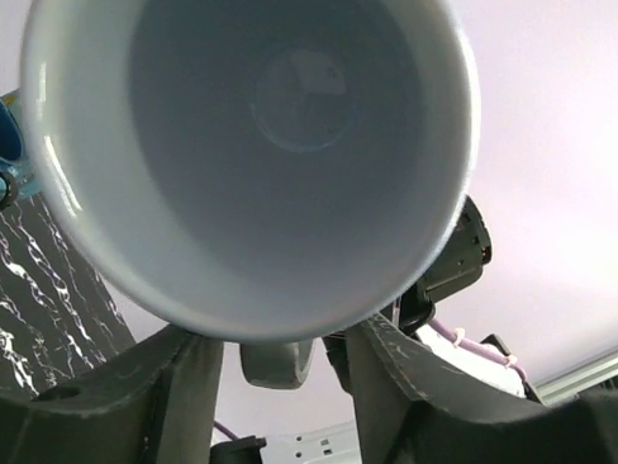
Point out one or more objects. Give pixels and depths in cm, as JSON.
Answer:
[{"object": "handle", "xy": [281, 363], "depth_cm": 12.2}]

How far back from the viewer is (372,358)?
0.338ft

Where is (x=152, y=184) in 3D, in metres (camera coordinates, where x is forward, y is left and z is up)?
(0.103, 0.033, 0.010)

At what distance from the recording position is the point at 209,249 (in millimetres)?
103

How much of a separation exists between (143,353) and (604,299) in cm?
91.3

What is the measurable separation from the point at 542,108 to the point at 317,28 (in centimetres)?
77.9

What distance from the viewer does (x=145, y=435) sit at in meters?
0.067

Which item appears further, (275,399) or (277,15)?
(275,399)

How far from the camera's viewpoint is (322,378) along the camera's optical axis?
2.720ft

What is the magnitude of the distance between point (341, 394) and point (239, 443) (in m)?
0.369

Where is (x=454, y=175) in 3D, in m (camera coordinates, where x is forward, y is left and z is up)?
(0.084, -0.024, 0.009)

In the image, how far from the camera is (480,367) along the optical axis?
437mm

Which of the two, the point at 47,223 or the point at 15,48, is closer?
the point at 47,223

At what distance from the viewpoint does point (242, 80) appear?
0.356 ft

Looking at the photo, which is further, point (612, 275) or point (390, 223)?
point (612, 275)

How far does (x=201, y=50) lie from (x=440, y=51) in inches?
1.90

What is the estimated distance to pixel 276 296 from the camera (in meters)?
0.095

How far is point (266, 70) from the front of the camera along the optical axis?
0.353ft
